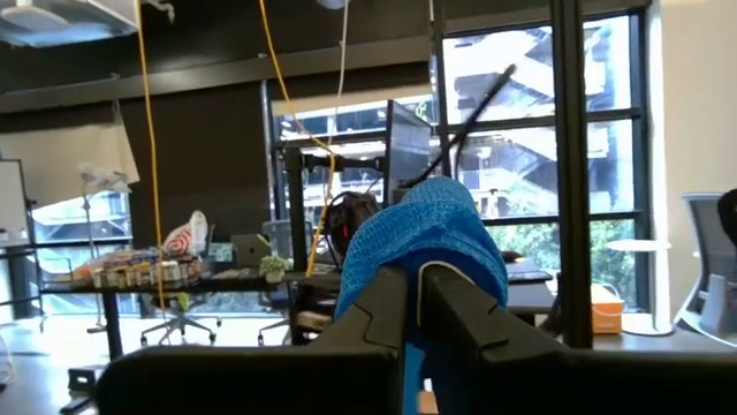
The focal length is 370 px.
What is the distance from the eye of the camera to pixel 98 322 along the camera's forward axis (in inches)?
144.42

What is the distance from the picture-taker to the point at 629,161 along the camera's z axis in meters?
2.95

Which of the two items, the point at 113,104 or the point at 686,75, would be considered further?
the point at 113,104

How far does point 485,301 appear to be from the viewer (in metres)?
0.07

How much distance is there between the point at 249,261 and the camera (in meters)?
2.39

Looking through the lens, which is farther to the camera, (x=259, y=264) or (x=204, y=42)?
(x=204, y=42)

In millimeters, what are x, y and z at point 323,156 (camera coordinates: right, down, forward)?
(-163, -184, 1241)

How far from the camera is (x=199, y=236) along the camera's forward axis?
10.735 ft

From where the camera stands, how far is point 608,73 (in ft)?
9.45

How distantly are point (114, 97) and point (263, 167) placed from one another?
1.67 metres

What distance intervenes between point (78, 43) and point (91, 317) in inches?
108.03

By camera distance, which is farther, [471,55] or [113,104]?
[113,104]

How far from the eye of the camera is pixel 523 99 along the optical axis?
3.15 metres

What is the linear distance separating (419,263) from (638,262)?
138.54 inches

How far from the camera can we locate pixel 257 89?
3421mm

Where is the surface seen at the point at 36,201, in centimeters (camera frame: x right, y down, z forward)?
(-343.3, -10.6, 376.6)

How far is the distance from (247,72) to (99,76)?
1.54 m

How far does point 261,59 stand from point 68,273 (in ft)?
7.41

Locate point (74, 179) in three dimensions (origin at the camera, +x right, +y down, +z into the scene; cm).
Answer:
(-301.0, -32.6, 372.4)

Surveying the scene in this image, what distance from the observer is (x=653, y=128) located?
106.36 inches

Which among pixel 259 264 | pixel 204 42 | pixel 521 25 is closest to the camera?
pixel 259 264

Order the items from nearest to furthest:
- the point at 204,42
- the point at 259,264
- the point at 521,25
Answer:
the point at 259,264 → the point at 521,25 → the point at 204,42

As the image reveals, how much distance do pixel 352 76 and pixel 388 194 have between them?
8.619 ft
